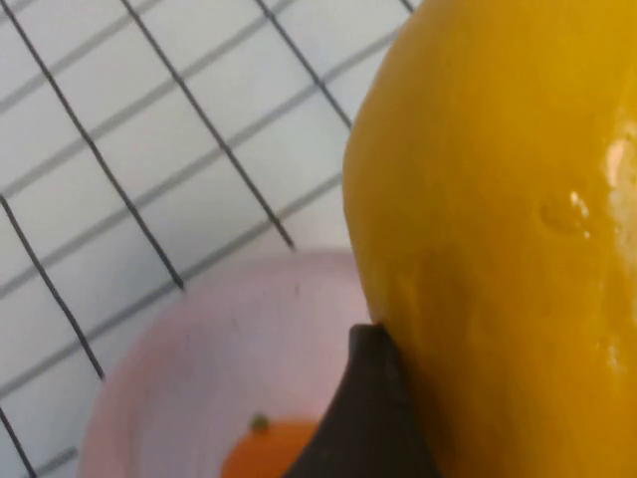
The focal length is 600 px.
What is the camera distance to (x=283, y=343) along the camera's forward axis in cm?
23.2

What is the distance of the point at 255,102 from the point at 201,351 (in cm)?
10.3

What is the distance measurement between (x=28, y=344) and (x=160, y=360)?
6.4cm

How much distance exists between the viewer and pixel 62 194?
0.852 feet

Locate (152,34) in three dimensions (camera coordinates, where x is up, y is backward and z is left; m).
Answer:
(0.091, -0.259, 0.069)

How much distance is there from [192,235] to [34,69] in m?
0.108

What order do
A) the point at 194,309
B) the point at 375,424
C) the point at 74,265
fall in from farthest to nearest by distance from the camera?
1. the point at 74,265
2. the point at 194,309
3. the point at 375,424

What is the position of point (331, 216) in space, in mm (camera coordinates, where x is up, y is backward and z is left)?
(12, -235, -7)

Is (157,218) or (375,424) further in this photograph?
(157,218)

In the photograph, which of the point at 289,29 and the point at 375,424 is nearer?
the point at 375,424

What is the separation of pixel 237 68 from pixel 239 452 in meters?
0.154

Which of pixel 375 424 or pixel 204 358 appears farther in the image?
pixel 204 358

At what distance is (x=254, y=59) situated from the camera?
0.248 metres

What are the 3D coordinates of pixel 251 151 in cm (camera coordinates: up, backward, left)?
(3.9, -24.4, 2.6)

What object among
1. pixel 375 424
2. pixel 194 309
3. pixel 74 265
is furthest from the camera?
pixel 74 265

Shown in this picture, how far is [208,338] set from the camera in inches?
9.30

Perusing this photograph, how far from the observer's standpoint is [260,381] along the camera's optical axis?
0.761 ft

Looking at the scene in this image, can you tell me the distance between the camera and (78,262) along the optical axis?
0.836ft

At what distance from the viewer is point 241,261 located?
24.0cm

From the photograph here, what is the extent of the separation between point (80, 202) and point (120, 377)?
79mm

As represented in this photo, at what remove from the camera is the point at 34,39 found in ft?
0.888

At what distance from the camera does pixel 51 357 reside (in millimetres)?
253

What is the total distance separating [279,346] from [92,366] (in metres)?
0.080
